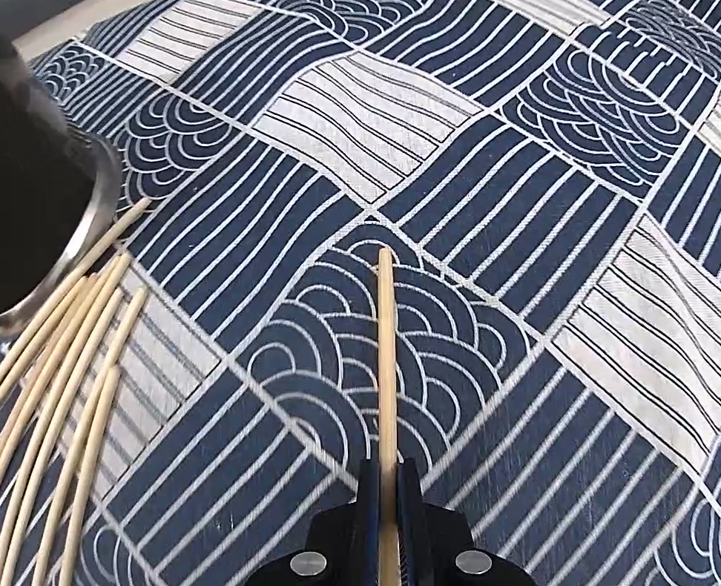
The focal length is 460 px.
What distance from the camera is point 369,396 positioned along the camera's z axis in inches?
5.54

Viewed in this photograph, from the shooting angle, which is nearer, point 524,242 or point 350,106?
point 524,242

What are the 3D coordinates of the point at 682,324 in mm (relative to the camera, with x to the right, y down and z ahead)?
(118, 7, 137)

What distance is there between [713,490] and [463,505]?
0.309 feet

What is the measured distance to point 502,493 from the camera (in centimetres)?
12.4

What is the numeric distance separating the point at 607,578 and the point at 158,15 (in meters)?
0.391

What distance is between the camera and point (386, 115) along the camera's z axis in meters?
0.186

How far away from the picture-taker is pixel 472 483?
0.126 metres

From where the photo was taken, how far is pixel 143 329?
16.0cm

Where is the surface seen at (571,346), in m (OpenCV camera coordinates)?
(0.070, 0.016, 0.140)

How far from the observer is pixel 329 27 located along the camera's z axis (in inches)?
8.59

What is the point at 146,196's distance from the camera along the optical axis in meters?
0.186

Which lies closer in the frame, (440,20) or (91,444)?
(91,444)

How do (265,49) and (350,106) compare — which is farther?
(265,49)

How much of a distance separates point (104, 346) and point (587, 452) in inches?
7.04

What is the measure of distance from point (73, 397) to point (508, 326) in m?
0.165

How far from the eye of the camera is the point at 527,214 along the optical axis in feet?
0.526

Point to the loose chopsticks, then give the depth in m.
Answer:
(46, 403), 0.150 m
